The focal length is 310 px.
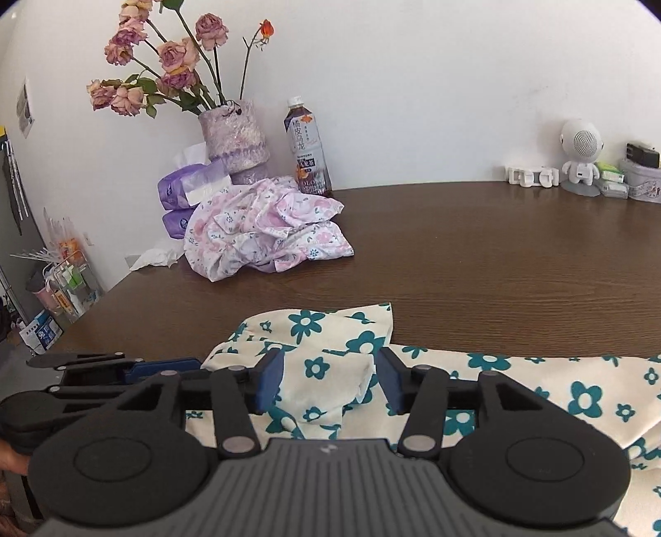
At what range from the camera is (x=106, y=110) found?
2.532 feet

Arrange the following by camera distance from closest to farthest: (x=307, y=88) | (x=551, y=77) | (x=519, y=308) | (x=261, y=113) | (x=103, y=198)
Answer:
1. (x=519, y=308)
2. (x=551, y=77)
3. (x=307, y=88)
4. (x=261, y=113)
5. (x=103, y=198)

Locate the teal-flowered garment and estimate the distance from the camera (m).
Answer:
[526, 373], 0.158 m

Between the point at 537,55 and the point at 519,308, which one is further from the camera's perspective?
the point at 537,55

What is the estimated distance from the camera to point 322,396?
17.9 cm

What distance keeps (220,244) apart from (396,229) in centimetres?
23.9

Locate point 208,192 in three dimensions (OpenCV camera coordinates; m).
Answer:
(-0.215, -0.154, 0.501)

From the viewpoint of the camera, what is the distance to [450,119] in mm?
489

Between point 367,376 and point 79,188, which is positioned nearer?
point 367,376

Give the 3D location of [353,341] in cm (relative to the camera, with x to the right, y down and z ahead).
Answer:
(1.7, 4.3, 21.4)

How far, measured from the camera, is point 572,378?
0.140 metres

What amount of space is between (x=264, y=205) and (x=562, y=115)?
21.82 inches

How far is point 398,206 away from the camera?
0.485 m

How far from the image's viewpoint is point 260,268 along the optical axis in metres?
0.385

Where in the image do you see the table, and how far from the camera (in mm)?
(475, 256), 313 mm

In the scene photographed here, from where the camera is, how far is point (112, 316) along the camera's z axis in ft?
1.300

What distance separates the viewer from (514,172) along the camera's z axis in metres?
0.467

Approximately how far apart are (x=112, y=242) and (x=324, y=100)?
1.222m

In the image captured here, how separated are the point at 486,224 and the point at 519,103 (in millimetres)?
285
